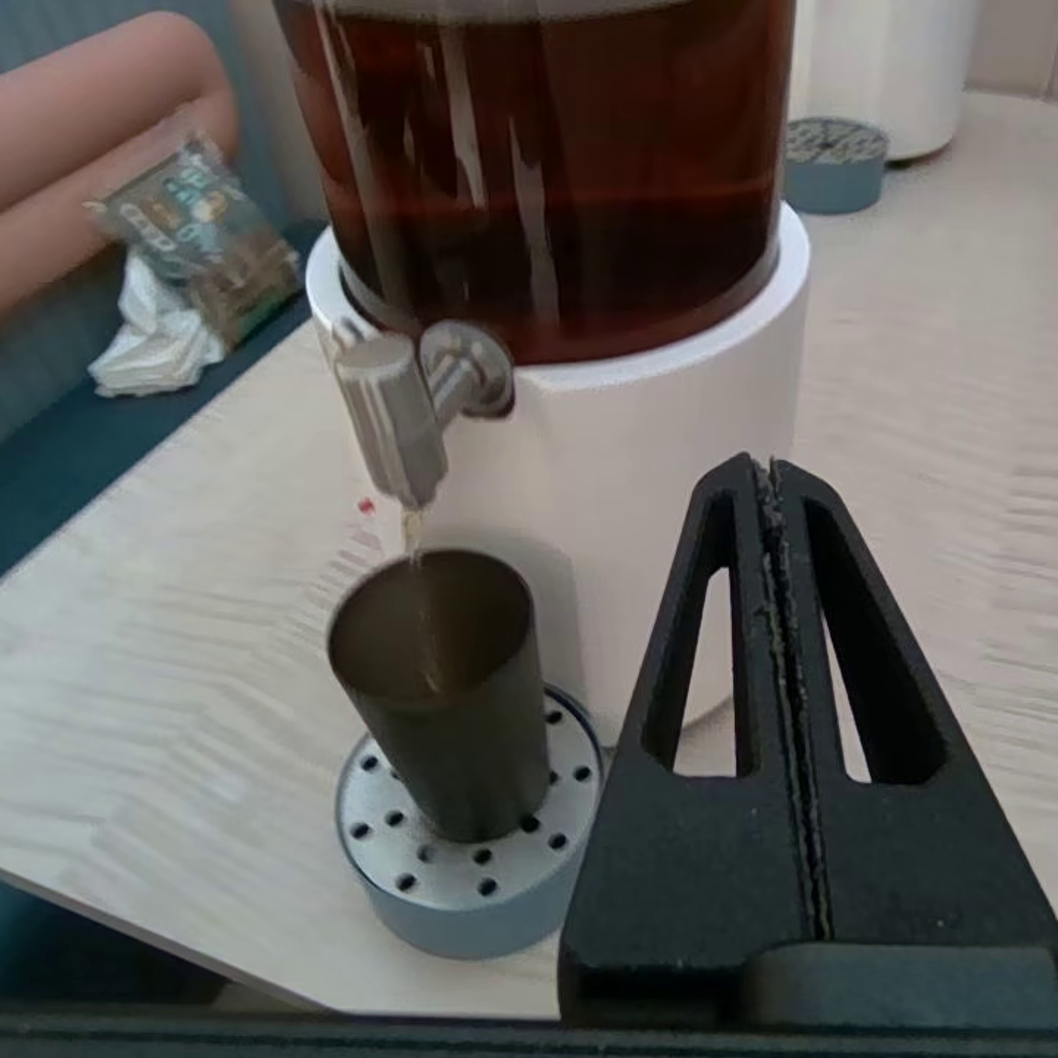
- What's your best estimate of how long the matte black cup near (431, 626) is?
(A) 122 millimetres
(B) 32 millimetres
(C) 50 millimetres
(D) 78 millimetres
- (A) 122 millimetres
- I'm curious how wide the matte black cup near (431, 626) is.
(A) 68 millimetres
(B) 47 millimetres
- (A) 68 millimetres
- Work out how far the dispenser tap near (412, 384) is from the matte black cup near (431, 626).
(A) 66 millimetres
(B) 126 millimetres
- (B) 126 millimetres
